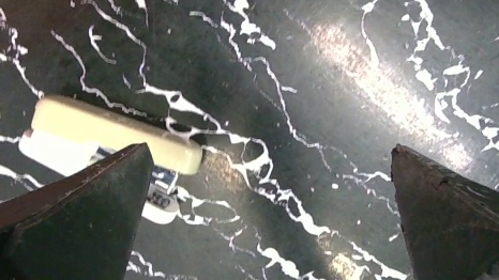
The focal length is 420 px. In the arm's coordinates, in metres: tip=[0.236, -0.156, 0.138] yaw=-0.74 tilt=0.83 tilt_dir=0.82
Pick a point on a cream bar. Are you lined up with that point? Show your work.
Cream bar: at (111, 137)
Spot straight below the gripper: (267, 122)
Gap right in the picture ≈ -0.092 m
Gap up in the picture ≈ -0.008 m
Picture right, in the arm's axes = (cos(yaw), sin(yaw)) = (cos(-0.74), sin(-0.74)) = (0.738, -0.674)
Picture up, in the arm's axes = (-sin(yaw), cos(yaw)) = (0.674, 0.738)
Move = gap right × picture right + gap up × picture up = -0.092 × (0.738, -0.674) + (-0.008) × (0.674, 0.738) = (-0.073, 0.056) m
Goal = tip + move = (0.236, -0.156) + (-0.073, 0.056) = (0.163, -0.100) m
Distance to move = √((-0.073)² + 0.056²) = 0.092 m
Lined up (within 0.02 m)? 0.092 ≥ 0.02, so no
